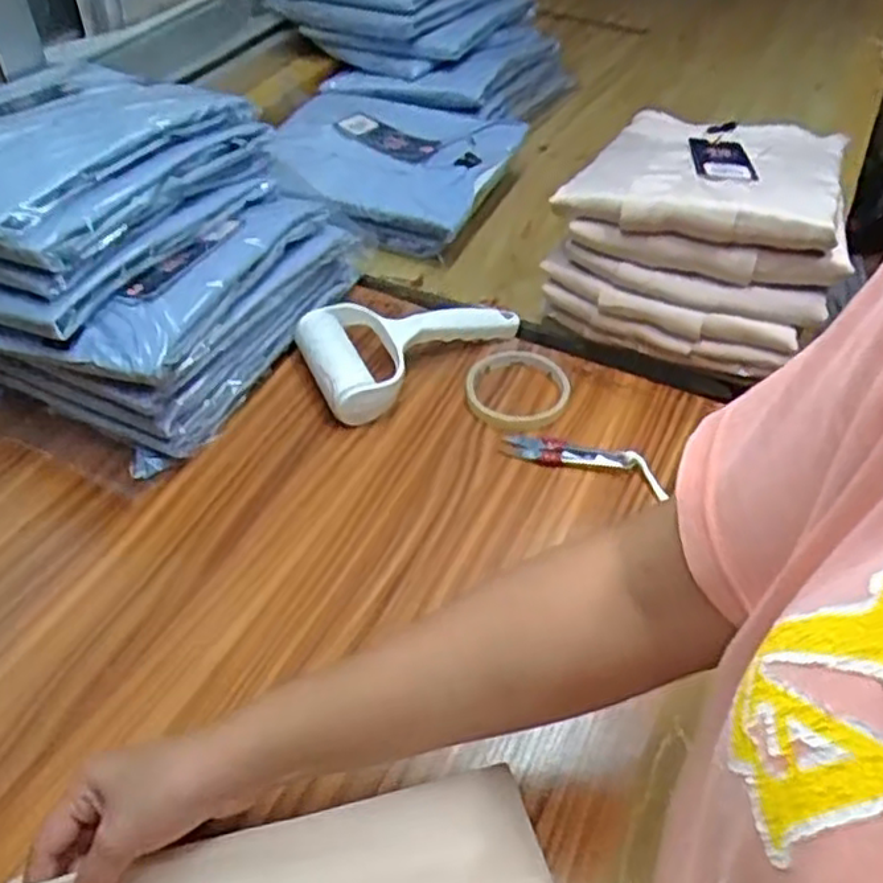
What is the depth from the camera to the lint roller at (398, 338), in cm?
71.9
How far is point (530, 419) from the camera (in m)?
0.697
